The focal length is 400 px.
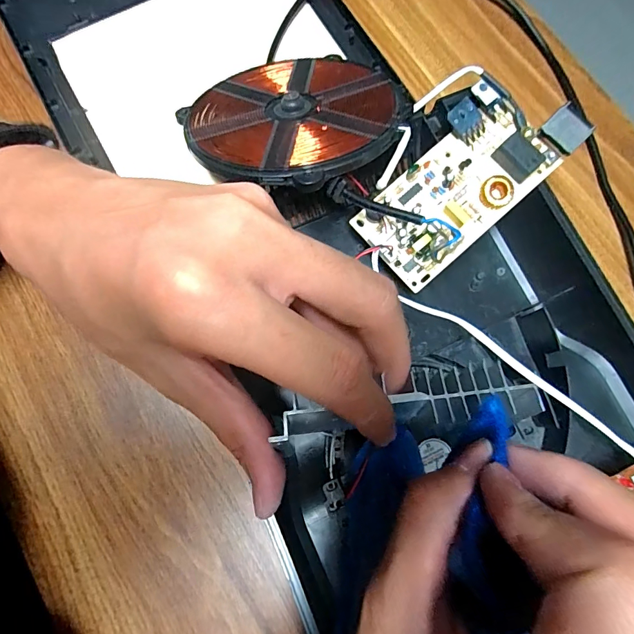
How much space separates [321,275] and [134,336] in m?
0.066

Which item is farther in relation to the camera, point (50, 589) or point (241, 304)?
point (50, 589)

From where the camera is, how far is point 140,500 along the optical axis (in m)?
0.286

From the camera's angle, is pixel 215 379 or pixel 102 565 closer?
pixel 215 379

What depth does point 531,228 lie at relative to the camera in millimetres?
309

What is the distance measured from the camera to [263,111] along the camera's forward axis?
0.977 feet

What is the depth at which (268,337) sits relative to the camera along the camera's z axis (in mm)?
111

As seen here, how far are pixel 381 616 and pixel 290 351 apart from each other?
8.4cm

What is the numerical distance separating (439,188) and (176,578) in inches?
12.95

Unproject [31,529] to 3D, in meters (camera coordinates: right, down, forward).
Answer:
(-0.200, 0.149, 0.281)

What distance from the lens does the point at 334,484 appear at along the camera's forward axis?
0.827 ft

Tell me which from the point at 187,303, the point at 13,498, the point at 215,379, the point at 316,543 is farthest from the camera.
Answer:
the point at 13,498

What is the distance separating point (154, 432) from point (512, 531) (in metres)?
0.258

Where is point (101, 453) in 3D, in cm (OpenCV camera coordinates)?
(-15.7, 9.9, 29.2)

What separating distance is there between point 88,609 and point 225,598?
92 mm

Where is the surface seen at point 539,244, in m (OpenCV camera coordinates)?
(0.172, -0.056, 0.309)

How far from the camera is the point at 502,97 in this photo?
288 millimetres

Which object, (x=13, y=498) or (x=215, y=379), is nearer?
(x=215, y=379)

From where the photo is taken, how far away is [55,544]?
0.279 meters

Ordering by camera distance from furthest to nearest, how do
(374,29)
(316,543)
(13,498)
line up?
(374,29) > (13,498) > (316,543)

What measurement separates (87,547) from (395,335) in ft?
0.920

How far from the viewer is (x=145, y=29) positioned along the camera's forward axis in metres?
0.398

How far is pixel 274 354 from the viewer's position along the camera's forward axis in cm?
11.2
